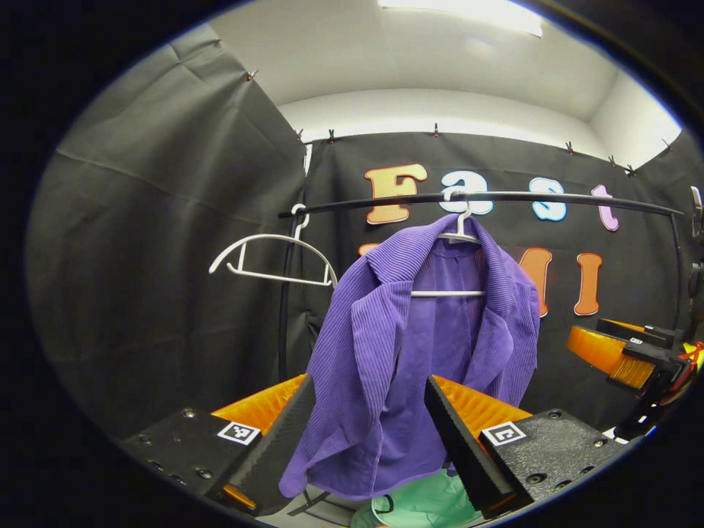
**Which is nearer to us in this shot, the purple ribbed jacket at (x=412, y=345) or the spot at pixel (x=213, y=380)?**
the purple ribbed jacket at (x=412, y=345)

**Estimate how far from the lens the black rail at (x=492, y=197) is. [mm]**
roughly 319 mm

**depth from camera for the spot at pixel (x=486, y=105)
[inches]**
roughly 50.4 in

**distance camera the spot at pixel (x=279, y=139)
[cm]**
roughly 82.7 cm

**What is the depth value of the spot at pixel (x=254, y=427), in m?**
roughly 0.071 m

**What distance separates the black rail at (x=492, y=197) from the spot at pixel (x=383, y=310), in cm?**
roughly 27.8 cm

